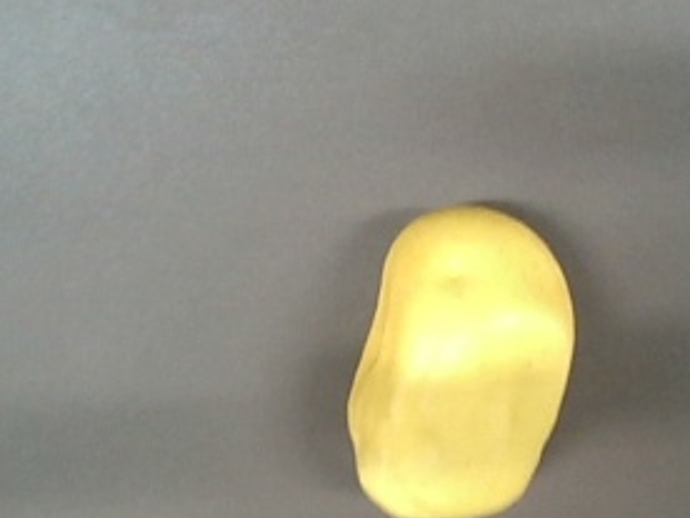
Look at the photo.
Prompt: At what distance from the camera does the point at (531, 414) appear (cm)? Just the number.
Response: 26.4

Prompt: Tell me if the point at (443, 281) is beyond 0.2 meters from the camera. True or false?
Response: true

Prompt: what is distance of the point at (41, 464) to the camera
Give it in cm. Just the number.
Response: 31.7

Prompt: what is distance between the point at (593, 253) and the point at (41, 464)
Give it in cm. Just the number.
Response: 18.6

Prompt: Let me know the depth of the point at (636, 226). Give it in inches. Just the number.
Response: 11.2

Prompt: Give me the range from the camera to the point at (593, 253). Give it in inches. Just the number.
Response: 11.4

